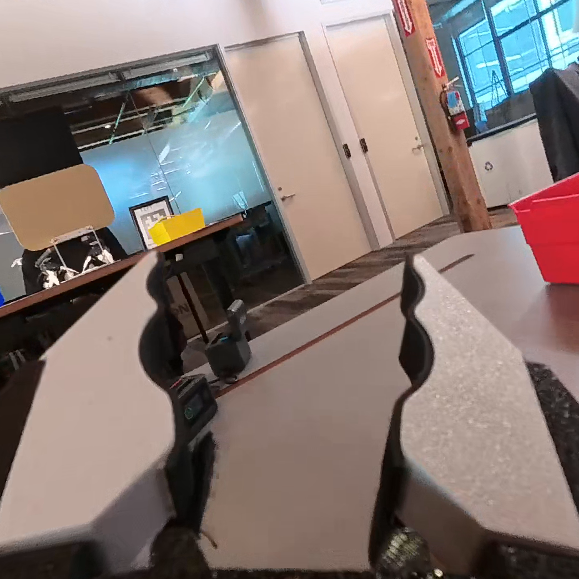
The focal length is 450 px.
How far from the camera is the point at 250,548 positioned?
0.941 ft

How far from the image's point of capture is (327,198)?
4.794m

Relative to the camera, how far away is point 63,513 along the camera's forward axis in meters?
0.062

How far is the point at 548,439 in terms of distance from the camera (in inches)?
2.90

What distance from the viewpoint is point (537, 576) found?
5.6 cm

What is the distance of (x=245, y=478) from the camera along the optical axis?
1.209ft

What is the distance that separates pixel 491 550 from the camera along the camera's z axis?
6.1 cm

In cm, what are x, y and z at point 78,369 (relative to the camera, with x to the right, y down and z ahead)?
(-4.1, 1.6, 8.6)

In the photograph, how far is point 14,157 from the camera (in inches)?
59.02

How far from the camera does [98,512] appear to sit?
0.062 meters

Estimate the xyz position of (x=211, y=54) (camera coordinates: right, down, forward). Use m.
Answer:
(-0.741, -2.195, 4.237)

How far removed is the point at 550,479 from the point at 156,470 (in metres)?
0.060

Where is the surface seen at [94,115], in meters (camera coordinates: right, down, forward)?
(-1.659, -1.464, 3.801)
